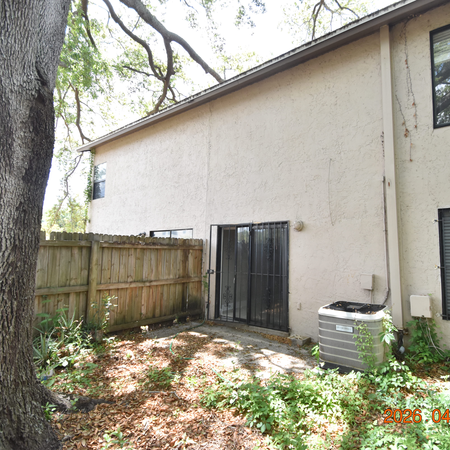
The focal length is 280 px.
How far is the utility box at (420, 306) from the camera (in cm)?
400.0
